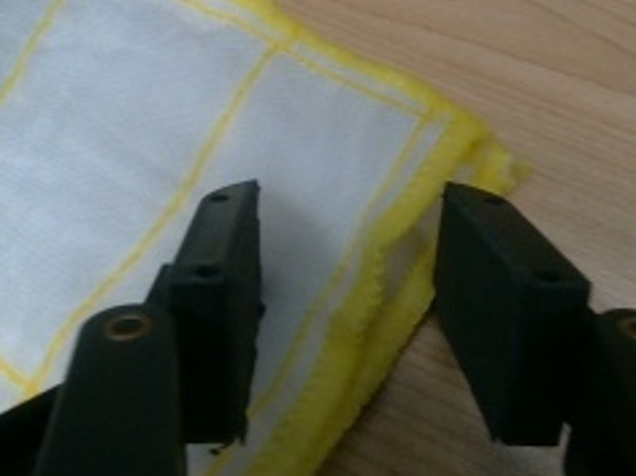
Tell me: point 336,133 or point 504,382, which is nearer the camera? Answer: Point 504,382
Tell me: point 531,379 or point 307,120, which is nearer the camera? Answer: Point 531,379
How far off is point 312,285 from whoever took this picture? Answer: About 10.6 cm
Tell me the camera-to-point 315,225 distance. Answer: About 11.1 cm
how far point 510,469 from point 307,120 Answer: About 7.4 cm
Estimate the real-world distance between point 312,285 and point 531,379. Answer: About 4.3 cm
